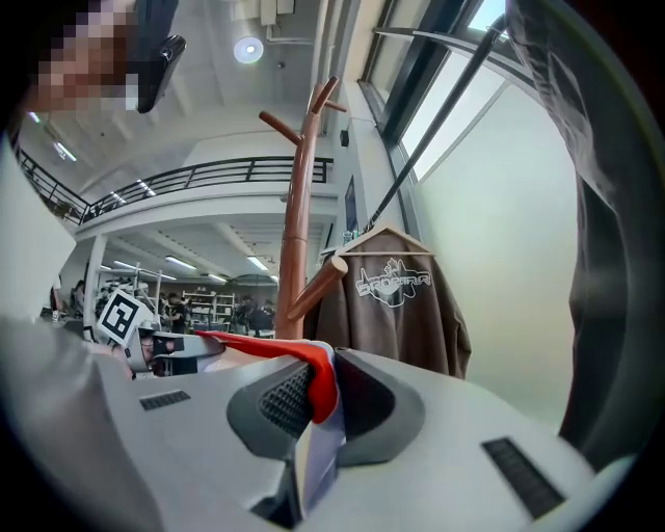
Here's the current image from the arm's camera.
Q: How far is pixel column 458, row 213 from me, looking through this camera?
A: 0.637 metres.
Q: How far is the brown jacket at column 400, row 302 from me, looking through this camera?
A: 0.481 metres.
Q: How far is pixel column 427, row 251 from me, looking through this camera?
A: 0.569 metres.
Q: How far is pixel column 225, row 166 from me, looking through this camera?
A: 2.283 metres.
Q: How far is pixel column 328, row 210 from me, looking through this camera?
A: 2.113 metres.
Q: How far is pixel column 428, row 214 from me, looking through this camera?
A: 0.854 metres.
